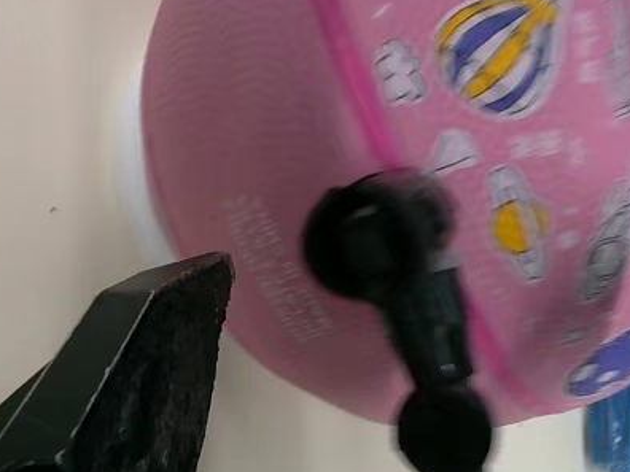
Prompt: I need to know which of point <309, 318> and point <417, 216> is farther from the camera.
Response: My answer is point <309, 318>.

Prompt: What's the z-distance of the ball at <352, 92> from the camera? (in mm)
Response: Around 100 millimeters.

Prompt: Roughly how far is the ball at <352, 92> from point <16, 267> in the actual scene? (in mm)
Response: About 116 millimeters.

Prompt: what is distance of point <16, 267> to the camera
(in mm)
Response: Roughly 173 millimeters.

